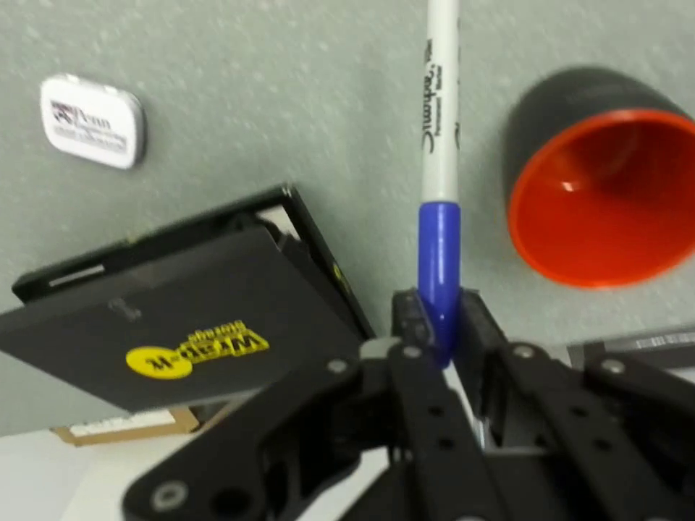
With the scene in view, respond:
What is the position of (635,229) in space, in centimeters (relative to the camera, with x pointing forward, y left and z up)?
(27.3, -14.6, 1.6)

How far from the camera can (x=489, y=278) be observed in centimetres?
38.1

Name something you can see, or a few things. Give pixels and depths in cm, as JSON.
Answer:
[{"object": "round red-and-black mug", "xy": [620, 191], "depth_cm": 29.2}, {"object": "slim blue-and-white plastic pen", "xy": [439, 173], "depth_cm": 16.8}, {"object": "barrel", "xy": [442, 100], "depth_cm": 16.8}]

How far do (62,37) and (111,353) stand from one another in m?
0.222

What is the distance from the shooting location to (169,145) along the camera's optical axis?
0.344 meters

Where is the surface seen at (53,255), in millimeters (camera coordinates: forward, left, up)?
(418, 235, 4)

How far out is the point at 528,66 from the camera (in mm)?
287

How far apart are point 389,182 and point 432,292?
18.6cm

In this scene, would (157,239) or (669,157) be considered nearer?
(669,157)

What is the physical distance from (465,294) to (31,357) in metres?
0.376

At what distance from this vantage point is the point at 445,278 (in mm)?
167

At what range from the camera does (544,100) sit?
0.878 ft

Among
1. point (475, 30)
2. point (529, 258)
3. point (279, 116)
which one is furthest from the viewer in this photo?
point (279, 116)

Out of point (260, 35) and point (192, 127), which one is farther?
point (192, 127)

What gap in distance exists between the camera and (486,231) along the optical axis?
1.168ft

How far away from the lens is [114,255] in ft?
1.256

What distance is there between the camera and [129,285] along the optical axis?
13.45 inches

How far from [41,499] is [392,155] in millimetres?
943
